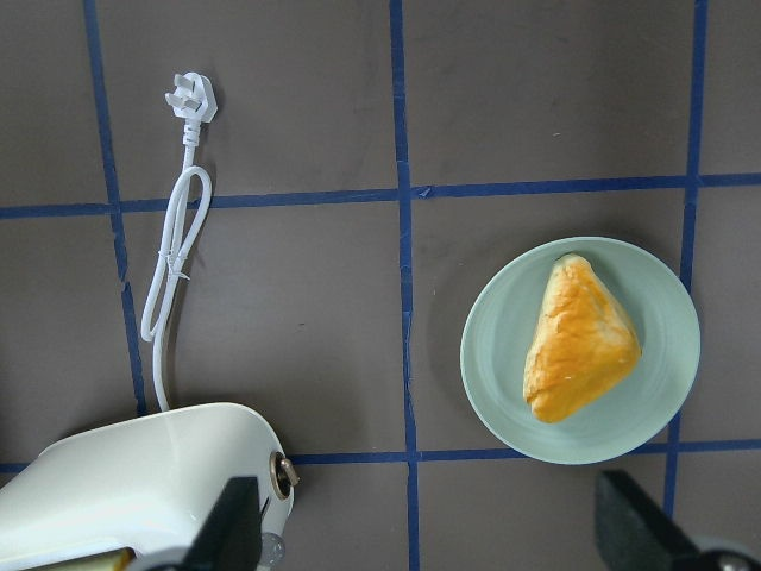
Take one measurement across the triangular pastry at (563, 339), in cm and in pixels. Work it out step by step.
Real size ≈ 9.1 cm
Edges: (525, 368), (616, 300)
Size in the image = √((616 − 525)² + (368 − 300)²) = 114 px
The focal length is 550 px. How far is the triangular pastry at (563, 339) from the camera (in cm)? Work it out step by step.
Distance from the camera = focal length × real size ÷ size in the image = 550 × 9.1 ÷ 114 = 43.9 cm
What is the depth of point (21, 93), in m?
0.446
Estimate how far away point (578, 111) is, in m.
0.440
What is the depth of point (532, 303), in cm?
46.5
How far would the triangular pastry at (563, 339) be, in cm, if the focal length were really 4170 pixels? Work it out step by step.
Distance from the camera = focal length × real size ÷ size in the image = 4170 × 9.1 ÷ 114 = 332.9 cm
